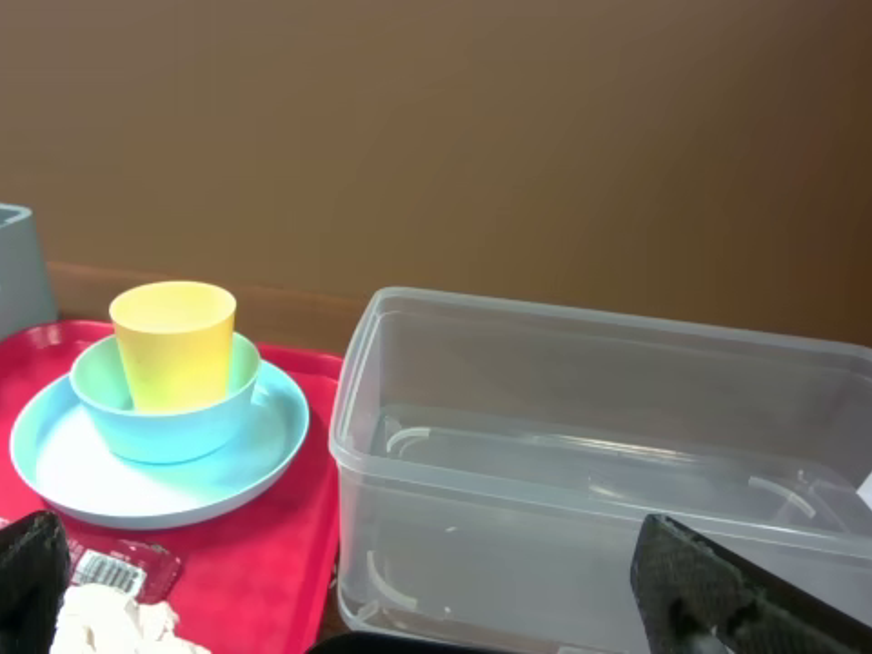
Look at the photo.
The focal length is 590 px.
If the red wrapper @ <135, 565> were pushed to the right in the image, would it end up nearer the photo's centre?
=> yes
In a 180-degree rotated copy of this photo, is the gripper to the right of the red wrapper @ <135, 565>?
=> no
